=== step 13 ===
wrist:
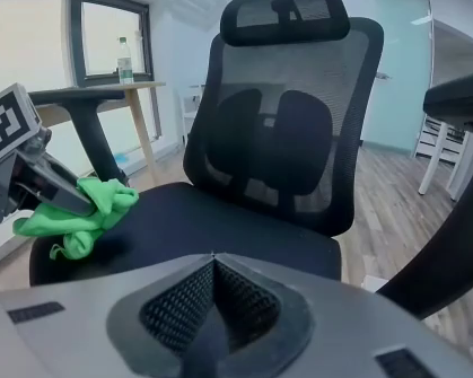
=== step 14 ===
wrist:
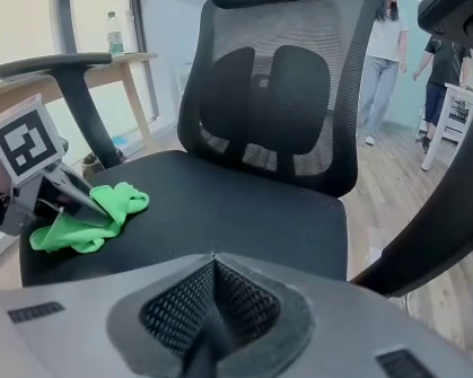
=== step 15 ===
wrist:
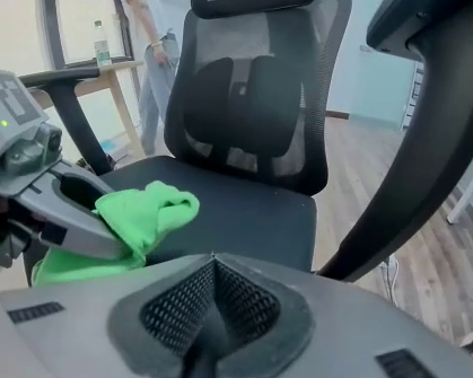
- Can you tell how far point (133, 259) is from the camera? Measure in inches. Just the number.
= 5
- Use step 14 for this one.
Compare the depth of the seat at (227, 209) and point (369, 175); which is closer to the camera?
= seat at (227, 209)
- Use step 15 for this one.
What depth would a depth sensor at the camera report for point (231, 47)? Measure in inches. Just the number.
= 14
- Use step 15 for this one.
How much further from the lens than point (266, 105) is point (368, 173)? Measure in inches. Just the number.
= 35
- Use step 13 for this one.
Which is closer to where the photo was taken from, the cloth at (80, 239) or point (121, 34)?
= cloth at (80, 239)
